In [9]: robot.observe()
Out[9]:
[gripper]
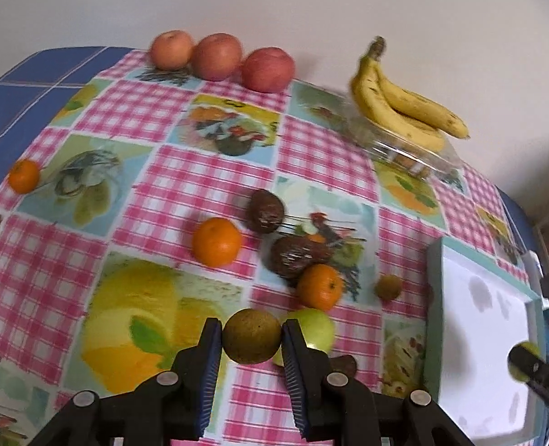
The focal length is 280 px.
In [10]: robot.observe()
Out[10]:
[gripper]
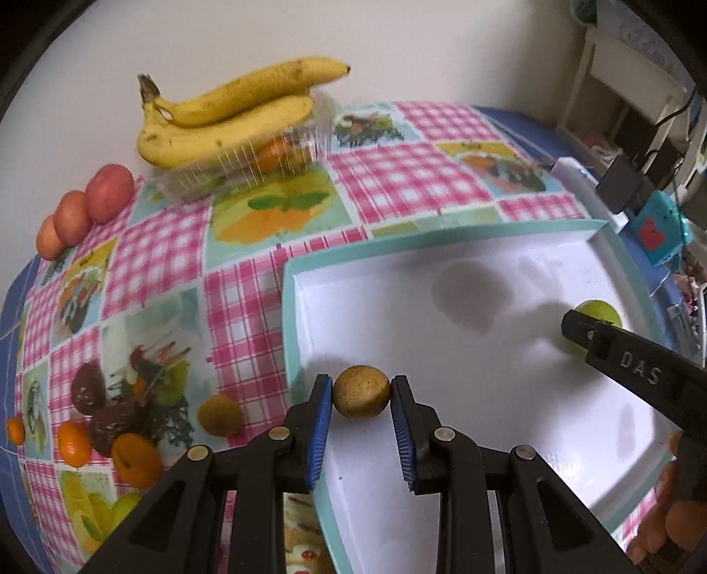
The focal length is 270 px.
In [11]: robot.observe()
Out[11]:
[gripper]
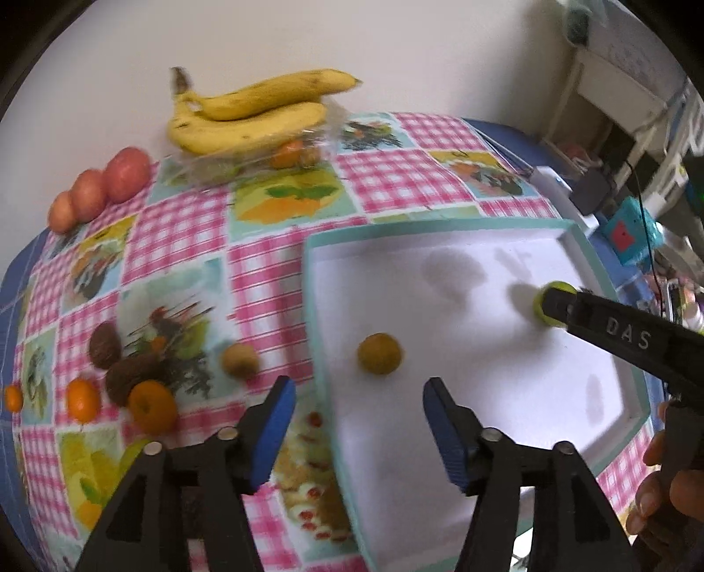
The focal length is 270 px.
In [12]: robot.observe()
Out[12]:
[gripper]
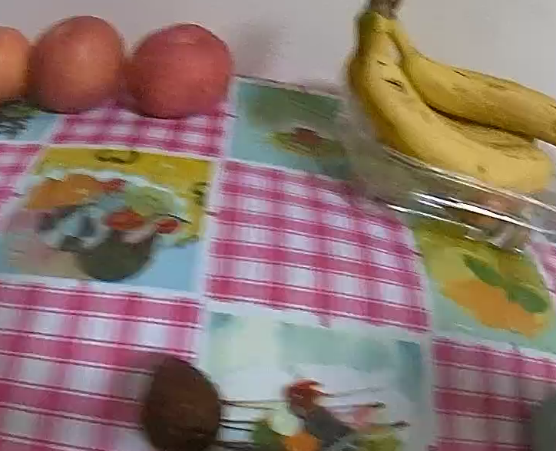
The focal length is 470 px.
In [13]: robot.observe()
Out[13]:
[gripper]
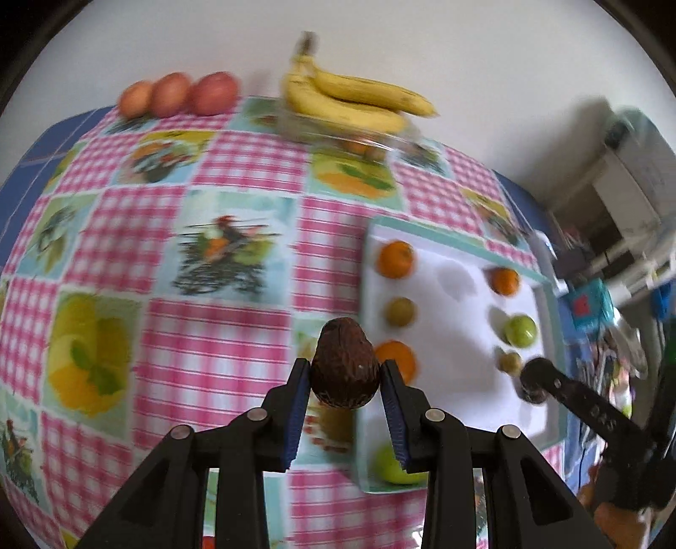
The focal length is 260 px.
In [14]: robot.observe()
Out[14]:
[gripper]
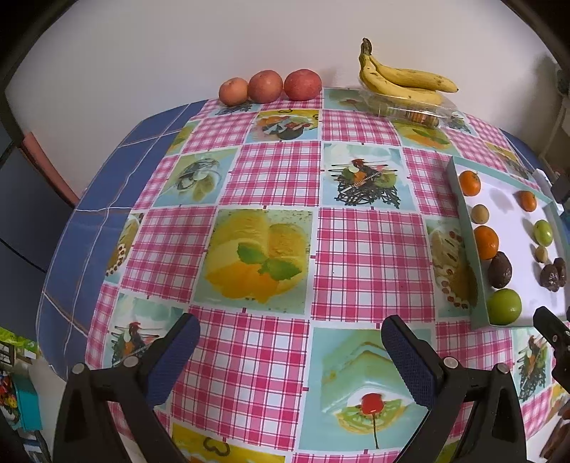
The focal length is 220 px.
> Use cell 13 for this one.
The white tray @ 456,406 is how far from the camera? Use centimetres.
20.8
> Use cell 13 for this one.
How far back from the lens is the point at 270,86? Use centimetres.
32.0
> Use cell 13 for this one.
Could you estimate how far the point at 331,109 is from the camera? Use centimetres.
24.0
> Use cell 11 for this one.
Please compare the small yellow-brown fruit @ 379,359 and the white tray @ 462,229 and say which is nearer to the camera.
small yellow-brown fruit
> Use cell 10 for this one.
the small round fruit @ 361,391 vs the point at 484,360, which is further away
point at 484,360
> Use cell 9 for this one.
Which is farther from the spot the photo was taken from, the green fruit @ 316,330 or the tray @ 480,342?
tray
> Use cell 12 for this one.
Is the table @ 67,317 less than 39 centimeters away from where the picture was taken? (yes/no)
yes
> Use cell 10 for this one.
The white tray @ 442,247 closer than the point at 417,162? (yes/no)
yes
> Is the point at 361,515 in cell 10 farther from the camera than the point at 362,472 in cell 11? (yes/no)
no
